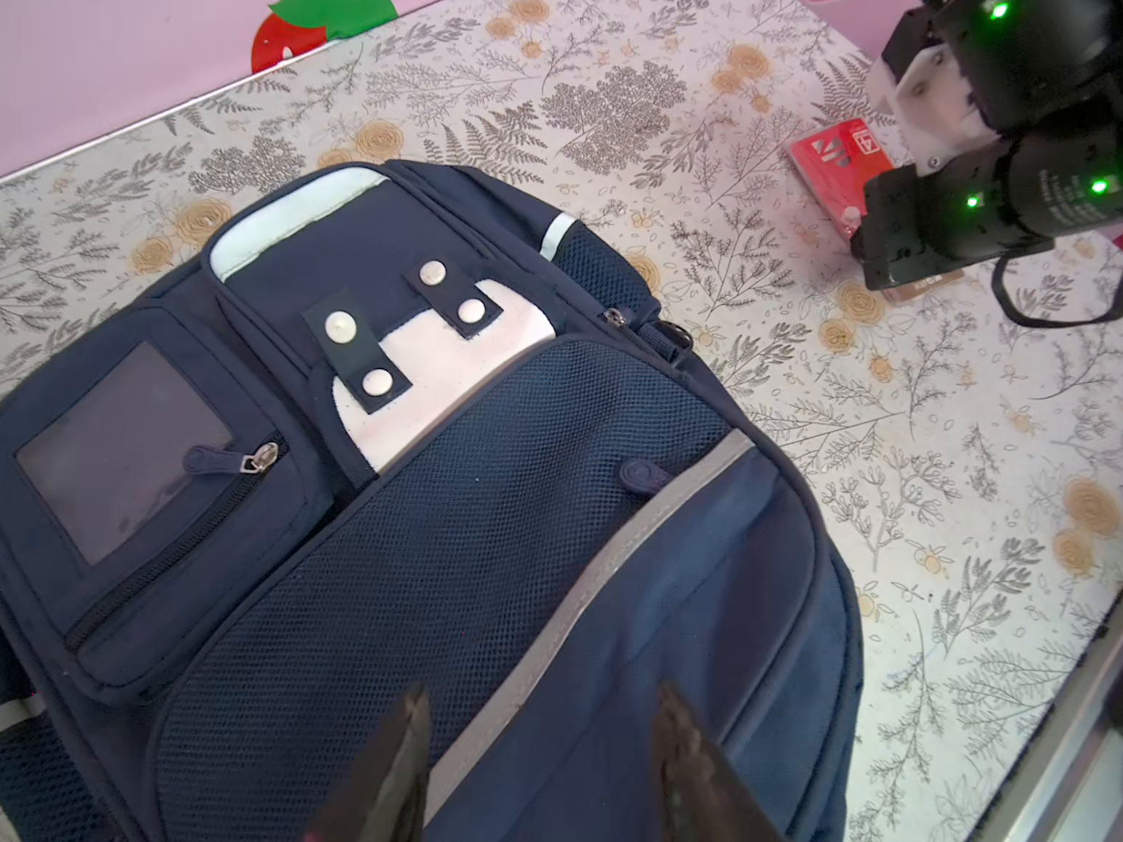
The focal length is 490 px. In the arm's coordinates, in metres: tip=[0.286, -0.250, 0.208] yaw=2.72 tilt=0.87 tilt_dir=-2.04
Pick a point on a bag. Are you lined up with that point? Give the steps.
Bag: pixel (391, 458)
Where the gripper would land if it went straight down: (525, 683)
Error right in the image: about -0.062 m
Error up in the image: about 0.086 m
Image right, in the arm's axes = (cos(yaw), sin(yaw)) = (cos(2.72), sin(2.72)) = (-0.912, 0.409)
Image up, in the arm's axes = (-sin(yaw), cos(yaw)) = (-0.409, -0.912)
Move = error right * image right + error up * image up = -0.062 * (-0.912, 0.409) + 0.086 * (-0.409, -0.912) = (0.021, -0.104) m
New position = tip + move = (0.286, -0.250) + (0.021, -0.104) = (0.307, -0.354) m
Length of the move = sqrt(0.021^2 + (-0.104)^2) = 0.106 m
Lined up (within 0.02 m)? 0.106 >= 0.02, so no
